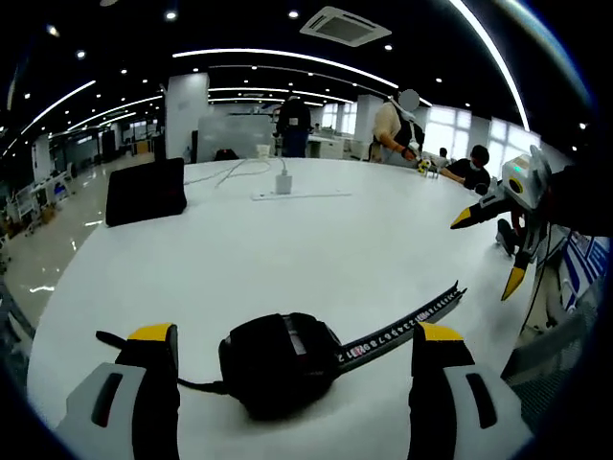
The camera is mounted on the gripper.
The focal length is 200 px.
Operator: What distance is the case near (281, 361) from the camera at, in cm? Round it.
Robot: 9 centimeters.
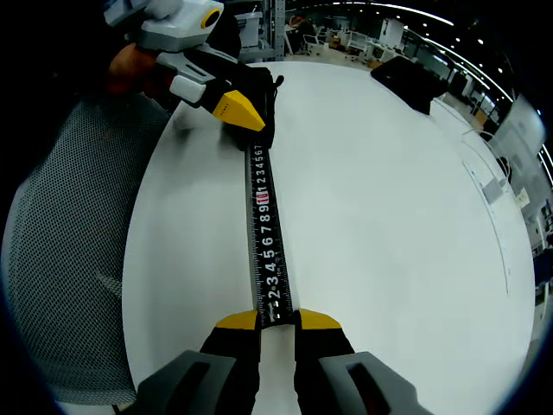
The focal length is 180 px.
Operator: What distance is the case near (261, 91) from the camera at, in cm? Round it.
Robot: 16 centimeters.
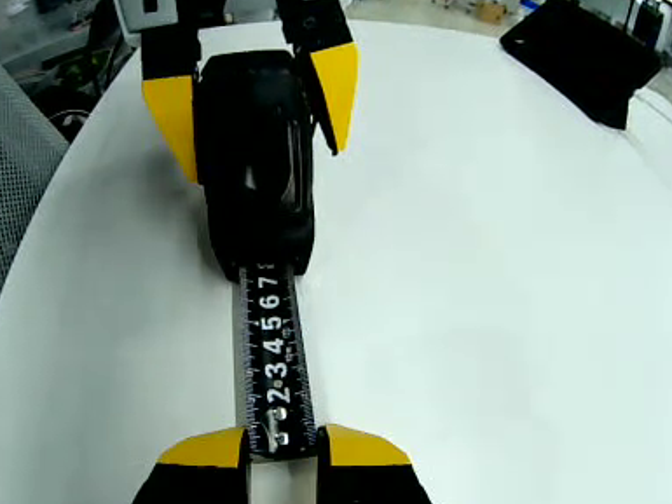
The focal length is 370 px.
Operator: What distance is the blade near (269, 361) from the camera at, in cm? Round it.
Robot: 13 centimeters.
